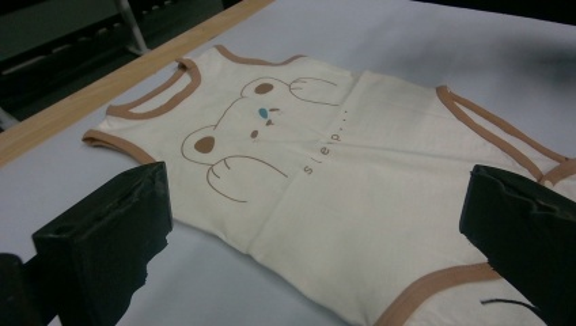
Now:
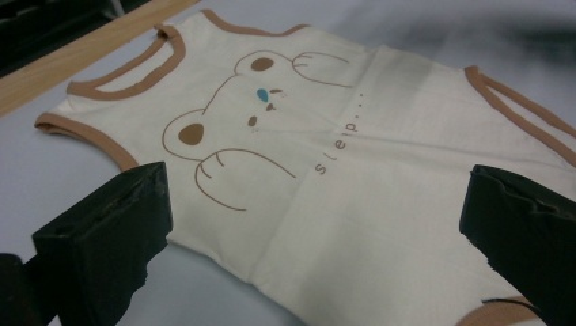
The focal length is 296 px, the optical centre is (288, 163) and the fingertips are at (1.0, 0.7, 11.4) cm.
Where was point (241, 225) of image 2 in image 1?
[242, 212]
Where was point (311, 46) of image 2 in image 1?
[306, 73]
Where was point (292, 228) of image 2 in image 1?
[283, 215]
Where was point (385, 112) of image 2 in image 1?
[365, 124]
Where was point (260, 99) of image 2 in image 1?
[261, 116]
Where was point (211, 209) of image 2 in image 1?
[219, 201]
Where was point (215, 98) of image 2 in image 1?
[224, 116]
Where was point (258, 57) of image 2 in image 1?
[261, 83]
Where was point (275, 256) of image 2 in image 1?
[268, 234]
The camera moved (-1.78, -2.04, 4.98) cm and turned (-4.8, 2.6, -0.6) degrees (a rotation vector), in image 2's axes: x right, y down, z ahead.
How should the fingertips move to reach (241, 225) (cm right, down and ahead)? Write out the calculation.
Same point in image 1: (242, 212)
Lens distortion: small
Without the rotation = (242, 212) rotated by (4.8, -2.6, 0.6) degrees = (228, 187)
Disparity in y = 187 - 225 = -38 px
Pixels from centre = 187 - 163 = 24 px
Depth = (focal length * move down - pixels from centre * move ahead) / disparity = (296 * (-2.04) - 24 * 4.98) / (-38) = (-603.84 - 119.52) / (-38) = -723.36 / (-38) = 19.0 cm
Right of the camera = (x - centre x) * depth / focal length = (241 - 288) * 19.0 / 296 = -3.0 cm
Down from the camera = (y - centre y) * depth / focal length = (225 - 163) * 19.0 / 296 = 4.0 cm
From the fingertips = (right, down, depth) - fingertips = (-3.0, 4.0, 19.0) - (1.0, 0.7, 11.4) = (-4.0, 3.3, 7.6) cm
Is that point where the fingertips would close? no
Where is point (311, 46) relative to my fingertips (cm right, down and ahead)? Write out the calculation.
Same point in image 1: (306, 73)
Lens distortion: small
Without the rotation = (306, 73) rotated by (4.8, -2.6, 0.6) degrees = (294, 45)
Disparity in x = 294 - 311 = -17 px
Pixels from centre = 294 - 288 = 6 px
Depth = (focal length * move right - pixels from centre * move ahead) / disparity = (296 * (-1.78) - 6 * 4.98) / (-17) = (-526.88 - 29.88) / (-17) = -556.76 / (-17) = 32.8 cm
Right of the camera = (x - centre x) * depth / focal length = (311 - 288) * 32.8 / 296 = 2.5 cm
Down from the camera = (y - centre y) * depth / focal length = (46 - 163) * 32.8 / 296 = -13.0 cm
From the fingertips = (right, down, depth) - fingertips = (2.5, -13.0, 32.8) - (1.0, 0.7, 11.4) = (1.5, -13.7, 21.4) cm
Is that point where the fingertips would close? no
